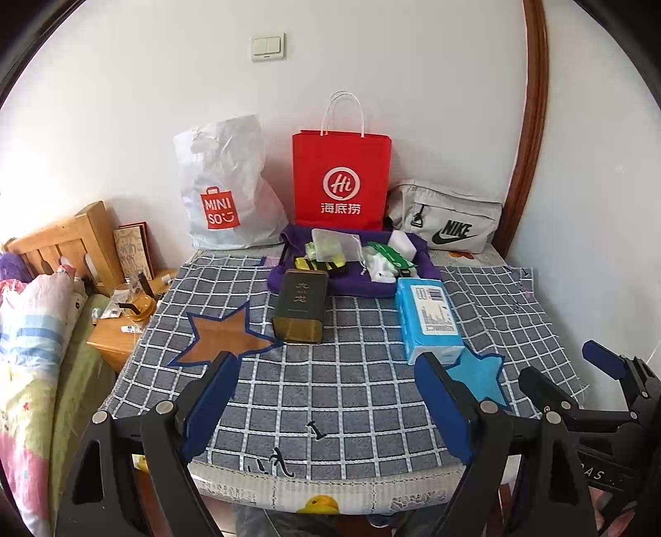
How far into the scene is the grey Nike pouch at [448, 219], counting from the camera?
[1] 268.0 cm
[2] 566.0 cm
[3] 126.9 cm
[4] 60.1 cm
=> 4
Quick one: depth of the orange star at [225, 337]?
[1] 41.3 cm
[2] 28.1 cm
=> 1
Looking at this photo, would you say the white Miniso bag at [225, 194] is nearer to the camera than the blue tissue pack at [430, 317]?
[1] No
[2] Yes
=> 1
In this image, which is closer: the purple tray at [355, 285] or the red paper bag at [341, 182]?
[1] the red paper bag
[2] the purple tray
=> 2
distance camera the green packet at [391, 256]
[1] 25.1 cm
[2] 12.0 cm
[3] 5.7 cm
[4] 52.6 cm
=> 4
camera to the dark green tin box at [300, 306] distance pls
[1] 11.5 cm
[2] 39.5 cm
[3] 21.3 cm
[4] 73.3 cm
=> 2
